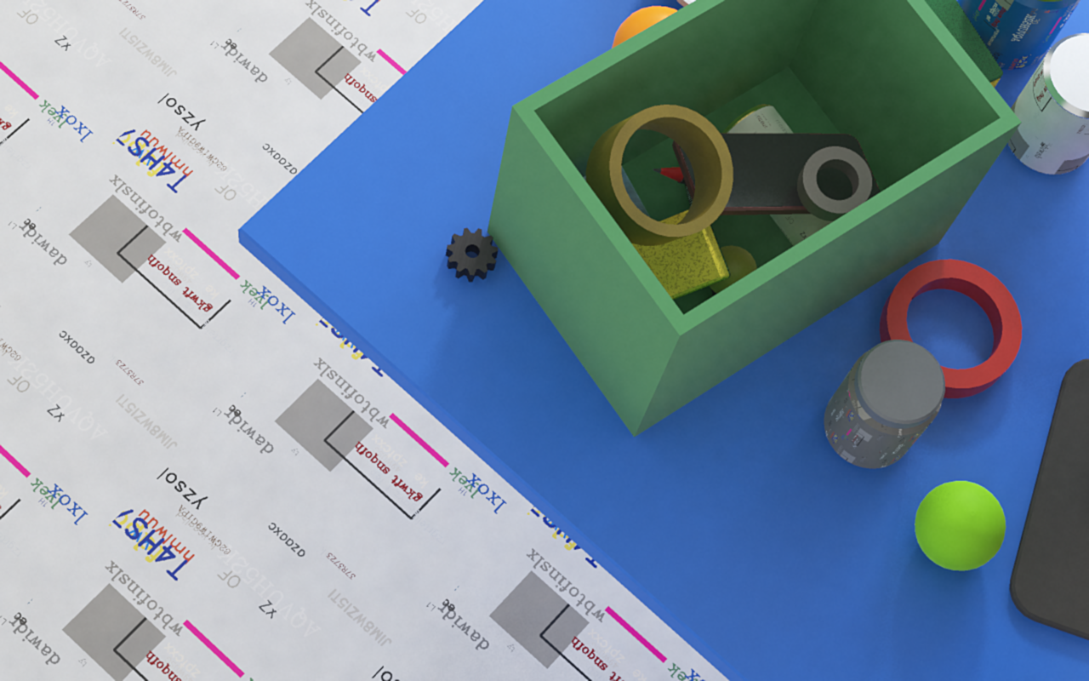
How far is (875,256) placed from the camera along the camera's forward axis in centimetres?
167.7

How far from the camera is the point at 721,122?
1805 millimetres

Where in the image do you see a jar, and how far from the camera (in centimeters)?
[885, 403], 162.1 centimeters

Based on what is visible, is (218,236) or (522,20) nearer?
(522,20)

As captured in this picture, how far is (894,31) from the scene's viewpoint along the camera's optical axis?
1.65m

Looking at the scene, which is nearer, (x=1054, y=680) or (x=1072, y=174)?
(x=1054, y=680)

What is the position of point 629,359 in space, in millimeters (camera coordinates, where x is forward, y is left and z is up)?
(1620, -61, -14)

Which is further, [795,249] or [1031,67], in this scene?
[1031,67]

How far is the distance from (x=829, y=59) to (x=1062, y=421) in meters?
0.34

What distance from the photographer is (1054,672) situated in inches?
65.98

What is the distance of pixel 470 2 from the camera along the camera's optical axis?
253.9cm

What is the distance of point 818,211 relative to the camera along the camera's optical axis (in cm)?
164.3

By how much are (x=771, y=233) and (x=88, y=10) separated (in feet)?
3.37

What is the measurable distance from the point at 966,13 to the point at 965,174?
0.25 metres

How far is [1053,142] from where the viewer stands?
1.77m

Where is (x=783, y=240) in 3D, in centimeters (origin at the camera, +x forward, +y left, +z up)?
(177.4, -18.8, 7.9)

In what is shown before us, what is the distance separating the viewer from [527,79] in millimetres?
1803

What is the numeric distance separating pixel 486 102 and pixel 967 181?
0.39 metres
